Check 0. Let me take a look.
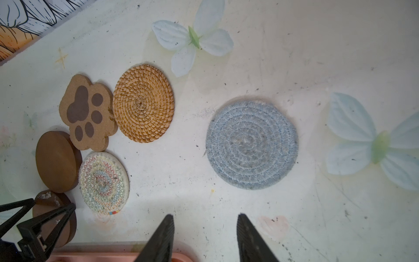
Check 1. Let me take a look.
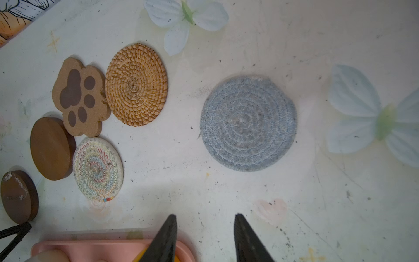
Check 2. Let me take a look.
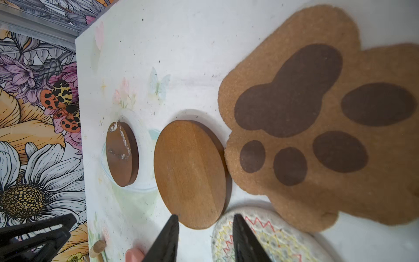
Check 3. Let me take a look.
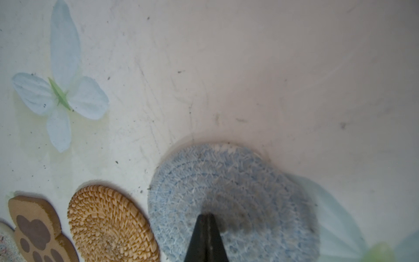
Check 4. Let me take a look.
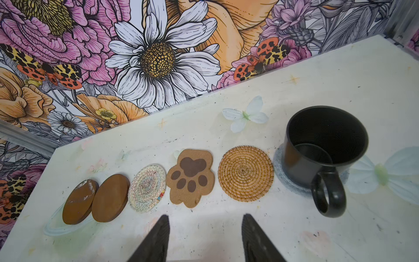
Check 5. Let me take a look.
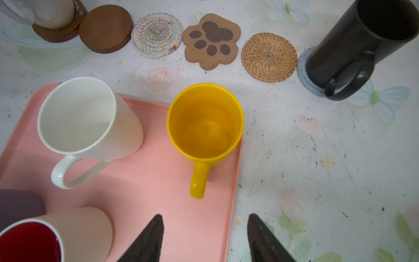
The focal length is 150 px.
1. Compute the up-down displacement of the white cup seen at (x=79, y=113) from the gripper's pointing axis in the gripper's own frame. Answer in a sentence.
From the hand camera's perspective, the white cup seen at (x=79, y=113) is offset from the gripper centerline by 1.2 inches up.
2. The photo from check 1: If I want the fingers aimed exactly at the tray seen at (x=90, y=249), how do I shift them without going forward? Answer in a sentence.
The lateral and vertical move bringing the gripper in line with the tray seen at (x=90, y=249) is 8.2 inches to the left and 8.1 inches down.
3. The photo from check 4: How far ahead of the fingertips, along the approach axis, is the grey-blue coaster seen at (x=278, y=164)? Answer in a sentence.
Along where the gripper points, the separation between its tips and the grey-blue coaster seen at (x=278, y=164) is 6.3 inches.
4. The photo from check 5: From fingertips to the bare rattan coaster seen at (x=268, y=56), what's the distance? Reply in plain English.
Straight-line range from the fingertips to the bare rattan coaster seen at (x=268, y=56): 12.0 inches.
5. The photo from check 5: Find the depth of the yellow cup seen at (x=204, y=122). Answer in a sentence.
Relative to the camera, the yellow cup seen at (x=204, y=122) sits at a depth of 9.7 inches.
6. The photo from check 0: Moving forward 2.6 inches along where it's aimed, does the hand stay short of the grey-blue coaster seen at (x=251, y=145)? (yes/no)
Yes.
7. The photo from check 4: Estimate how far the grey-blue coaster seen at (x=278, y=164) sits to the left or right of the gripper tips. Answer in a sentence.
Seen from the wrist camera, the grey-blue coaster seen at (x=278, y=164) is offset from the fingertips by 5.5 inches to the right.
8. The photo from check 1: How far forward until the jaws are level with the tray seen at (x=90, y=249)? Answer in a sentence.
Only counting the approach direction, the tray seen at (x=90, y=249) is forward of the fingertip plane by 3.8 inches.
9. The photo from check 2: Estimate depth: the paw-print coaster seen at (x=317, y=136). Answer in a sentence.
Looking through the camera, the paw-print coaster seen at (x=317, y=136) is about 3.5 inches away.
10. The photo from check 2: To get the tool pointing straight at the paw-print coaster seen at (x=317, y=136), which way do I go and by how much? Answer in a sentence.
Aiming the tool tip at the paw-print coaster seen at (x=317, y=136) without moving forward requires 2.7 inches to the right and 1.9 inches up.
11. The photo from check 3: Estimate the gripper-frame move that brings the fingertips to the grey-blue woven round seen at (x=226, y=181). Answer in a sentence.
In the end effector's own frame, reaching the grey-blue woven round seen at (x=226, y=181) takes a move of 0.5 inches to the right, 1.0 inches up and 0.2 inches forward.
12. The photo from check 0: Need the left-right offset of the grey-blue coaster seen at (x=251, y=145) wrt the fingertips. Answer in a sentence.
Compared with the fingertips, the grey-blue coaster seen at (x=251, y=145) sits off to the side by 2.3 inches to the right.
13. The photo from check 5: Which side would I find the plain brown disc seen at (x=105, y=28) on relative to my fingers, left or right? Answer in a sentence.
Compared with the jaws, the plain brown disc seen at (x=105, y=28) is off to the left.
